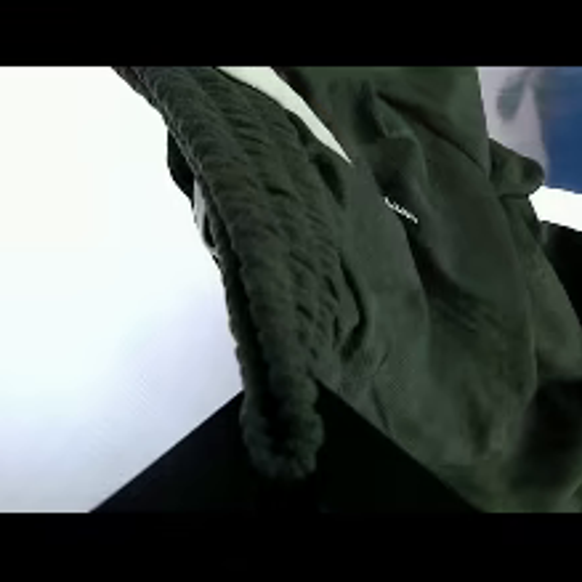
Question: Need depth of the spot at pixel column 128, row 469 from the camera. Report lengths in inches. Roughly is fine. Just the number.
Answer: 13

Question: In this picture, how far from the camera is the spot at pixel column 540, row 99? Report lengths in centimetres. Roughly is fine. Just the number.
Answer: 48

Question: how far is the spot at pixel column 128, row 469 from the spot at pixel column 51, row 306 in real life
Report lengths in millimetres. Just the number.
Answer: 97

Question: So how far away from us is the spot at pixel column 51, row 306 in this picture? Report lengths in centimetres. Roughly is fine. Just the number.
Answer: 31

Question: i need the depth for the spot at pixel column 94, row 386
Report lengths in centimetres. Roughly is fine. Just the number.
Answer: 32

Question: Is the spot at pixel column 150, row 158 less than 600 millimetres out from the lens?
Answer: yep

